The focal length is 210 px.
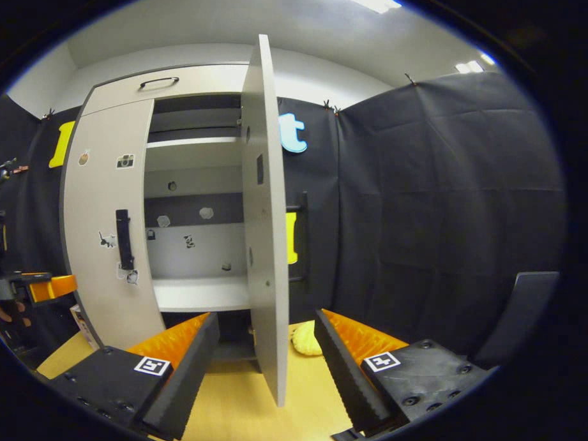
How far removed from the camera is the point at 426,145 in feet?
2.34

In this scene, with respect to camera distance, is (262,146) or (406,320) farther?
(406,320)

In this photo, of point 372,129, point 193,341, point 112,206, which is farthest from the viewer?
point 372,129

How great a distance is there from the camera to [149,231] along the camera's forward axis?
58.1 cm

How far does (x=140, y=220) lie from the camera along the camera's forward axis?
13.48 inches

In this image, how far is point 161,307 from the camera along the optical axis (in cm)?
37.2

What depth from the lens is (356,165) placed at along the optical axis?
1089 mm

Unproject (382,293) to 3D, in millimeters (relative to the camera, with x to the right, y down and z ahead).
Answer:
(465, 414, 920)

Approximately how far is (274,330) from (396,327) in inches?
37.36

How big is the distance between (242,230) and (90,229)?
489 millimetres

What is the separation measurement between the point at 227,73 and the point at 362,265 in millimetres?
1115

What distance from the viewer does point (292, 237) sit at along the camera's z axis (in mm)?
970

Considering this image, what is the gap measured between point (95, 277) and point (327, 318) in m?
0.48

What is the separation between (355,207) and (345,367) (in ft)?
3.53

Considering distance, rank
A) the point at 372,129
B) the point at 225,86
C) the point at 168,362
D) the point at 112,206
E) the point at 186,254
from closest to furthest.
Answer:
the point at 168,362
the point at 112,206
the point at 225,86
the point at 186,254
the point at 372,129

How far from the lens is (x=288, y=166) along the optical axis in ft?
3.21

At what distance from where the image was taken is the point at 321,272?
3.461 feet

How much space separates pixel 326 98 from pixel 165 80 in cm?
119.0

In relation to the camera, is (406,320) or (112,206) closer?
(112,206)

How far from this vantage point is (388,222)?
3.043 ft

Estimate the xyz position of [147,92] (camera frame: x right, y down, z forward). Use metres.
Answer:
(-0.354, -0.380, 0.317)

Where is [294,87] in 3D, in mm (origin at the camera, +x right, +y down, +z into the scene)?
(47, -1033, 1121)
